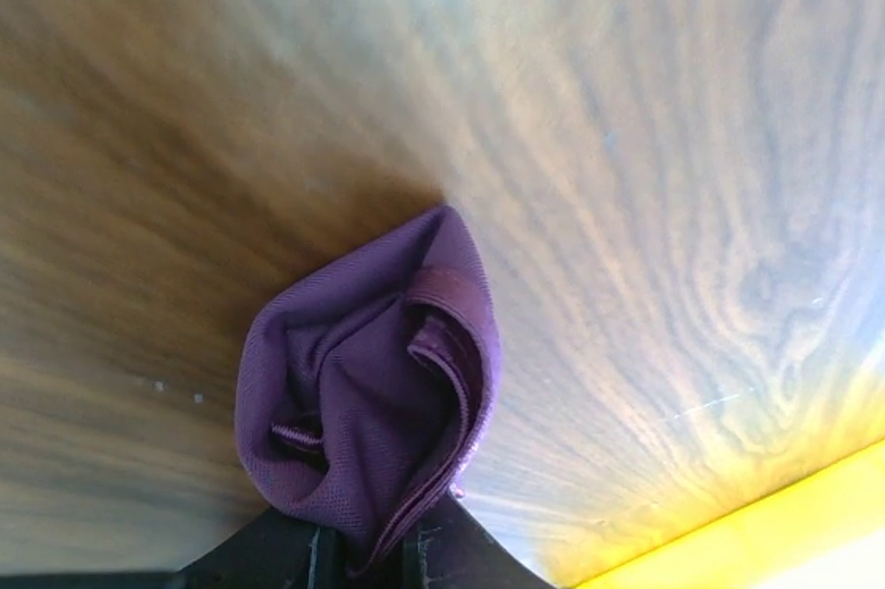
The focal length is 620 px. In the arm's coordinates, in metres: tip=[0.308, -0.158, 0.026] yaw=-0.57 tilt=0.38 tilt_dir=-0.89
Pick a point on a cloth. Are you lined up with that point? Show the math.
Cloth: at (371, 360)
Where the gripper would land: (361, 398)
Error right in the picture: about -0.001 m
Error up in the picture: about 0.040 m
Picture right, in the arm's axes = (cos(yaw), sin(yaw)) = (cos(-0.57), sin(-0.57)) = (0.842, -0.540)
Picture up, in the arm's axes = (-sin(yaw), cos(yaw)) = (0.540, 0.842)
Move = error right * picture right + error up * picture up = -0.001 * (0.842, -0.540) + 0.040 * (0.540, 0.842) = (0.021, 0.034) m
New position = tip + move = (0.308, -0.158) + (0.021, 0.034) = (0.329, -0.124) m
Length of the move = sqrt(0.021^2 + 0.034^2) = 0.040 m
Lined up (within 0.02 m)? 0.040 >= 0.02, so no
